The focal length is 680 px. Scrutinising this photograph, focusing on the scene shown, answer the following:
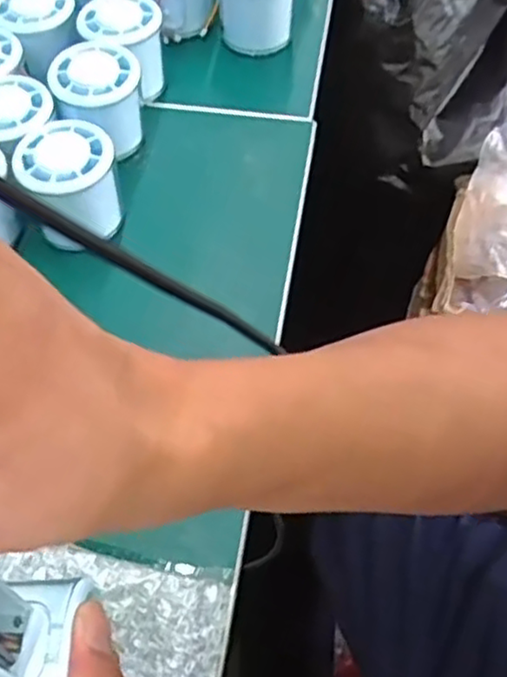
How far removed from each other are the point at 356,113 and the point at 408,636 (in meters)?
0.49

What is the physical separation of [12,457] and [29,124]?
0.33m

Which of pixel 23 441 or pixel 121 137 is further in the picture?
pixel 121 137

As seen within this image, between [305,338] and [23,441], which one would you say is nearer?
[23,441]

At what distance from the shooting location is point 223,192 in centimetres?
46.1

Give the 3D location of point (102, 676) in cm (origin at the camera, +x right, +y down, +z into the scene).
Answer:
(-5.4, 11.9, 24.2)

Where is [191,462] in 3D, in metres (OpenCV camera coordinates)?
(-0.013, 0.026, 0.143)

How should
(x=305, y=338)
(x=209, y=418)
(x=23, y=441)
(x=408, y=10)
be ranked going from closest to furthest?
(x=23, y=441), (x=209, y=418), (x=408, y=10), (x=305, y=338)

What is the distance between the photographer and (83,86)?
16.06 inches

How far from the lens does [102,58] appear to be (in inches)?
16.53

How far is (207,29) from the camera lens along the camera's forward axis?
518 millimetres

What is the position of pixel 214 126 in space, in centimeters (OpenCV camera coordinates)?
(-2.8, -15.1, 47.9)

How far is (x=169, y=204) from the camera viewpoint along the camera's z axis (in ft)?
1.49

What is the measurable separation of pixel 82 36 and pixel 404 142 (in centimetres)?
39.0

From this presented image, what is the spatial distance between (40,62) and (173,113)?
0.10 metres

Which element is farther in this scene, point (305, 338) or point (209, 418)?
point (305, 338)

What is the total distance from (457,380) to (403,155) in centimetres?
55.9

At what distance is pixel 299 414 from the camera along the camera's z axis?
0.17m

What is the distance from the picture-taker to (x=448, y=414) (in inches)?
8.68

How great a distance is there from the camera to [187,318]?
17.63 inches

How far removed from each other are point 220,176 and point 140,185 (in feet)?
0.18

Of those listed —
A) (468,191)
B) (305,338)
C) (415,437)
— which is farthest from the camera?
(305,338)

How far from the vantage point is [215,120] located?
0.48 m
